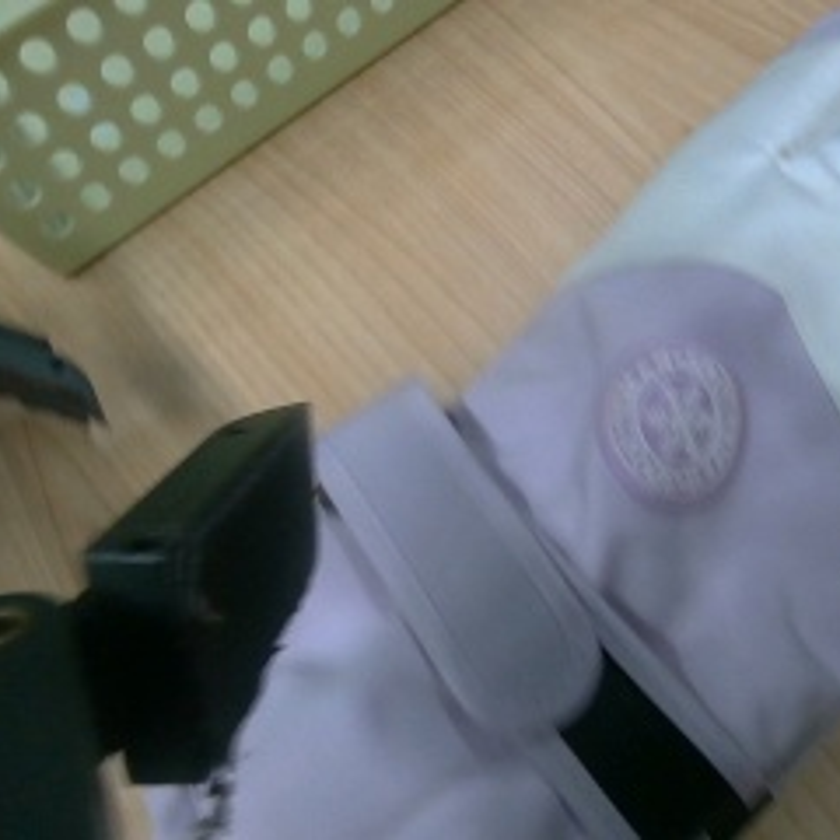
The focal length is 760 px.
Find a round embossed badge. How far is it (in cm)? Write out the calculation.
Pixel: (670, 400)
Endpoints: (672, 348), (672, 502)
Size in the image = 502 - 348 = 154 px
Real size ≈ 2.9 cm
Distance from the camera = focal length * real size / size in the image = 760 * 2.9 / 154 = 14.3 cm
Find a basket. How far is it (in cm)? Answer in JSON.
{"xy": [64, 110], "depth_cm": 22.1}
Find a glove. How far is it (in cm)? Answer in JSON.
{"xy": [631, 582], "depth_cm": 13.6}
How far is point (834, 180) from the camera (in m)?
0.16
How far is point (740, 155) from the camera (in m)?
0.17
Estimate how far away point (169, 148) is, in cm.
25.1
